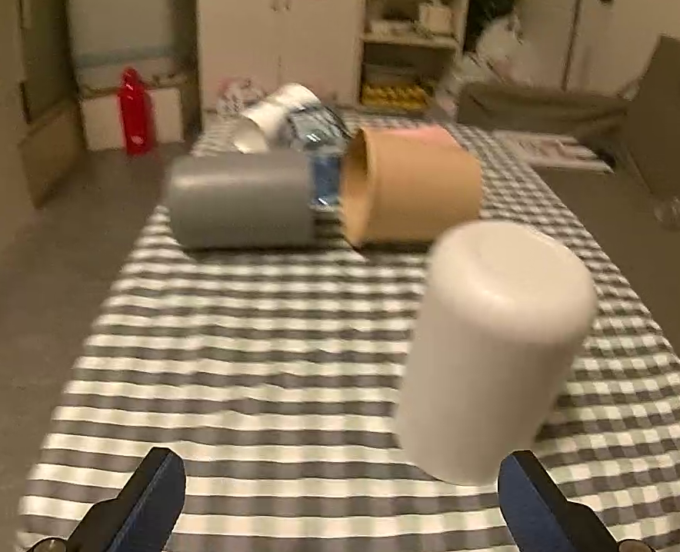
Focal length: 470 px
Depth-wise, point (620,226) or point (20,2): which comes first?
Point (620,226).

